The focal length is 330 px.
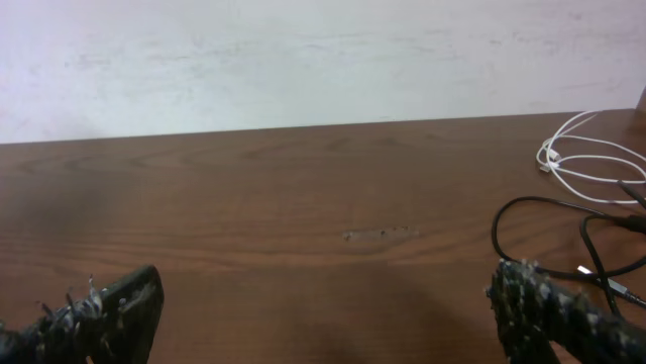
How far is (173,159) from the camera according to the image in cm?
54.3

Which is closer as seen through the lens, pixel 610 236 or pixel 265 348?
pixel 265 348

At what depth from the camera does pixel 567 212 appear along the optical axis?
35.9cm

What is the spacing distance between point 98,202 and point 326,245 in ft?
1.084

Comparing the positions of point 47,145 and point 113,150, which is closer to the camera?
point 113,150

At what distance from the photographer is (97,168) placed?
535mm

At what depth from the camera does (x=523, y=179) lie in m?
0.417

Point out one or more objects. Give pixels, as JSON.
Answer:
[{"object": "white cable", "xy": [584, 161]}, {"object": "black cable", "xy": [557, 202]}]

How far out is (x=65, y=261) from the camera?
355mm

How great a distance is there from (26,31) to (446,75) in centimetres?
70.9

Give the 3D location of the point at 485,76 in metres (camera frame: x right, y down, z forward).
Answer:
(0.286, -0.181, 0.565)

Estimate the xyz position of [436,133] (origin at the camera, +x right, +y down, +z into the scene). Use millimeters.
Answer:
(194, -78, 546)

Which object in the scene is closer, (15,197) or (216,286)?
(216,286)

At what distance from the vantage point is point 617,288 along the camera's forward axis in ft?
0.890

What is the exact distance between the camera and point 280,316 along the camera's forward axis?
0.911 feet

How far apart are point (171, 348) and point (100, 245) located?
0.605 ft

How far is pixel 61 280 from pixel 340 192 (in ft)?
1.042

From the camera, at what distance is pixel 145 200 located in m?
0.443
